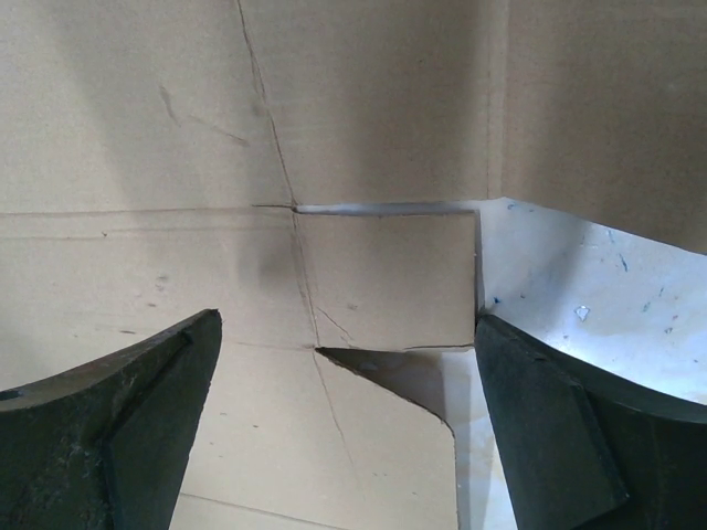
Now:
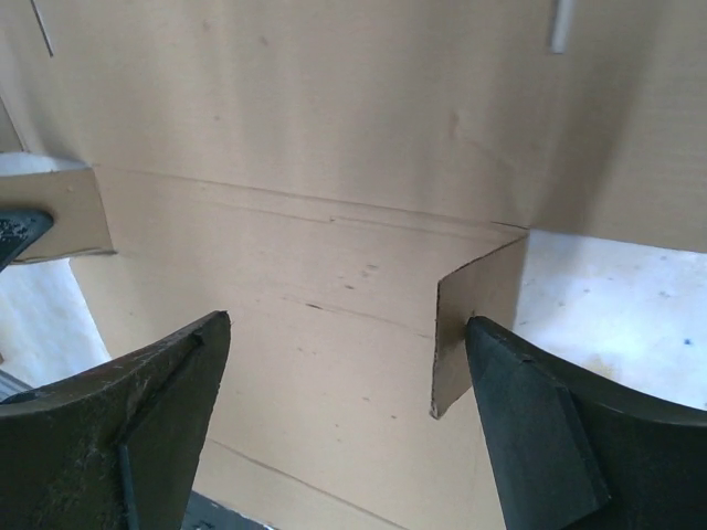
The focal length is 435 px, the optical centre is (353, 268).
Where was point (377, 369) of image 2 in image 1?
[218, 382]
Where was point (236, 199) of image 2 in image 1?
[0, 230]
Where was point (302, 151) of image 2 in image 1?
[37, 163]
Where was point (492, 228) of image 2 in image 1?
[258, 213]
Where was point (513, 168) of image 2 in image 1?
[250, 141]
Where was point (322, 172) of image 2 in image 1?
[68, 184]
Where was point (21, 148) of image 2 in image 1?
out of view
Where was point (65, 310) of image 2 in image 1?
out of view
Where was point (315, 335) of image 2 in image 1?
hidden
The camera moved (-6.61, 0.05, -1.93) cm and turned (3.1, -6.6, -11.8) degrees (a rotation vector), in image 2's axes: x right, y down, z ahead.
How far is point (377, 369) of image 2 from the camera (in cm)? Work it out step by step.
Match in image 1: (218, 382)
Lens distortion: small
With the camera's turn undone = (218, 382) rotated by (-3.1, 6.6, 11.8) degrees = (247, 379)
Disparity in x = 247 - 377 = -130 px
Pixels from centre = 247 - 353 = -106 px
Depth = (focal length · move right - pixels from centre · move ahead) / disparity = (435 · (-6.61) - (-106) · (-1.93)) / (-130) = (-2875.35 - 204.58) / (-130) = -3079.93 / (-130) = 23.7 cm
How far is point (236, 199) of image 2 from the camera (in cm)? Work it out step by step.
Match in image 1: (0, 230)
Lens distortion: small
With the camera's turn undone = (0, 230) rotated by (-3.1, 6.6, 11.8) degrees = (89, 195)
Disparity in x = 89 - 236 = -147 px
Pixels from centre = 89 - 353 = -264 px
Depth = (focal length · move right - pixels from centre · move ahead) / disparity = (435 · (-6.61) - (-264) · (-1.93)) / (-147) = (-2875.35 - 509.52) / (-147) = -3384.87 / (-147) = 23.0 cm
